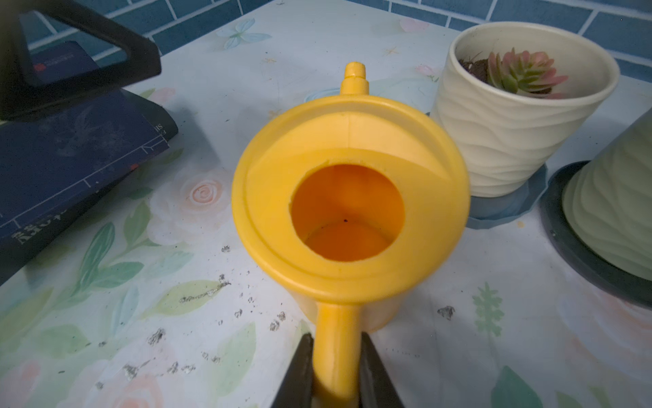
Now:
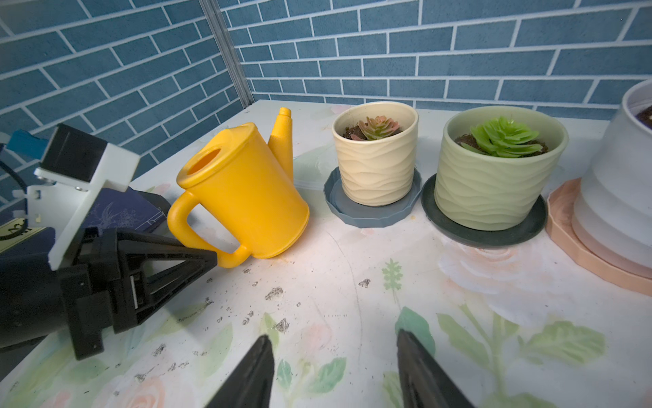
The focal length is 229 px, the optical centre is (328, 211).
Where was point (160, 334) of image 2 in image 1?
[158, 312]
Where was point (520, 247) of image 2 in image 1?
out of view
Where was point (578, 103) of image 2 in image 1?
out of view
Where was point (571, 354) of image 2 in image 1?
out of view
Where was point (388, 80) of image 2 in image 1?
out of view
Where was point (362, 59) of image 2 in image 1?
out of view
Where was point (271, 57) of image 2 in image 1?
out of view
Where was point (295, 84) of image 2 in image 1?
out of view
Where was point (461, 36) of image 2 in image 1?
out of view
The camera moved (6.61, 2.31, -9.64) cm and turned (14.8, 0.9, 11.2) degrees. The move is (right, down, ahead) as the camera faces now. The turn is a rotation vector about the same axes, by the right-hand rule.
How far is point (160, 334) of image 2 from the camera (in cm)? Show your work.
In image 1: (158, 312)
Lens distortion: small, but non-square pixels can throw off triangulation
Estimated depth ≈ 25.5 cm
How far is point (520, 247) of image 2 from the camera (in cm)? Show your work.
In image 1: out of view, so can't triangulate
Estimated depth ≈ 24.9 cm
